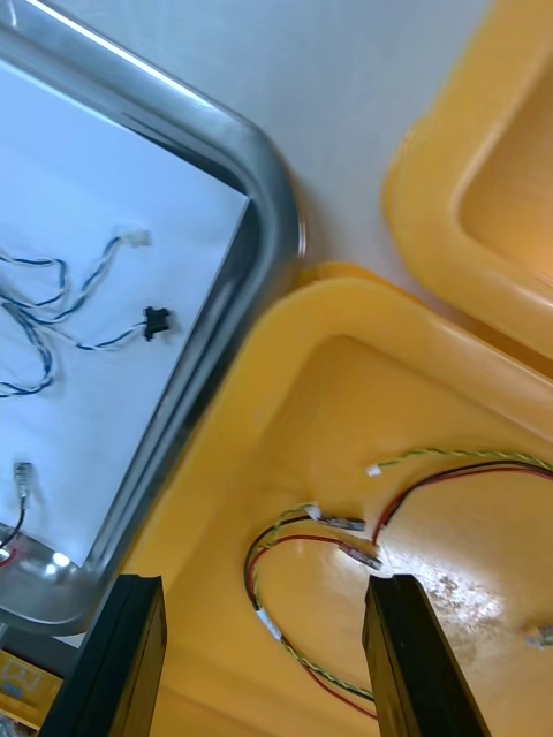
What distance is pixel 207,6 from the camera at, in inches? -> roughly 5.9 in
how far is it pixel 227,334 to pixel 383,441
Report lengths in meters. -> roughly 0.087 m
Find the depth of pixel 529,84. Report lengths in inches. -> roughly 3.7 in
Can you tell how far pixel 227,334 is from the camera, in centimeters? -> roughly 16.3 cm
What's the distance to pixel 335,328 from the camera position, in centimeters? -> roughly 11.6 cm
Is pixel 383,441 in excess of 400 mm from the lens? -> no
